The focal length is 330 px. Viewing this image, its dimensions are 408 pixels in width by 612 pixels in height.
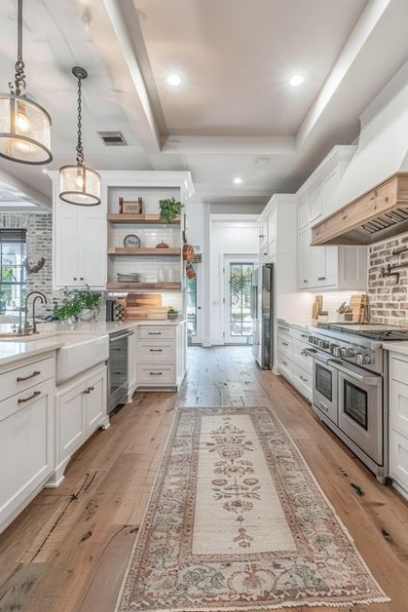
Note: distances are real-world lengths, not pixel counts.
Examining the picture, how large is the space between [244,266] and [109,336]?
18.2 feet

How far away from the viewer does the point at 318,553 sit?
57.6 inches

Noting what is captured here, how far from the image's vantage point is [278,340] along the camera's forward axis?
4.97 m

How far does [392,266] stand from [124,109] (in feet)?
9.65

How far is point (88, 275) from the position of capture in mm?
4544

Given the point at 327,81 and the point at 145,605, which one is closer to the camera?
the point at 145,605

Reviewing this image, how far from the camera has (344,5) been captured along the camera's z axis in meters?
2.21

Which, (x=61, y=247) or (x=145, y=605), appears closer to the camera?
(x=145, y=605)

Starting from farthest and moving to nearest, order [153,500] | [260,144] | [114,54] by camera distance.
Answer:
[260,144]
[114,54]
[153,500]

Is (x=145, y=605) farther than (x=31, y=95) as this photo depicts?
No

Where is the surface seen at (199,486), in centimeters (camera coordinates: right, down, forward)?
(-3, 111, 201)

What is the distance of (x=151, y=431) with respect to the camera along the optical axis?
9.44ft

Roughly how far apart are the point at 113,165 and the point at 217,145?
167 cm

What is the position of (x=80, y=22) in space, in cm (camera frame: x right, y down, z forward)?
(-87, -200, 230)

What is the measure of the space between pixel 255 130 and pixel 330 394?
125 inches

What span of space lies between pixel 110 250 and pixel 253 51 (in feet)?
9.19

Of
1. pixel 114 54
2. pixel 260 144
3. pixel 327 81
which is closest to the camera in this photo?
pixel 114 54

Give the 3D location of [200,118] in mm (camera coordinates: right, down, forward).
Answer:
(-43, -2153, 3722)

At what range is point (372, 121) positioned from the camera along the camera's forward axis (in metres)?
2.91

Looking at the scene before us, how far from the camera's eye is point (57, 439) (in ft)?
6.71

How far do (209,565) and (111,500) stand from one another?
2.42ft

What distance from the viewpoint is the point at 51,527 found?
5.53ft

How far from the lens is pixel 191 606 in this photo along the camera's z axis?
123 centimetres
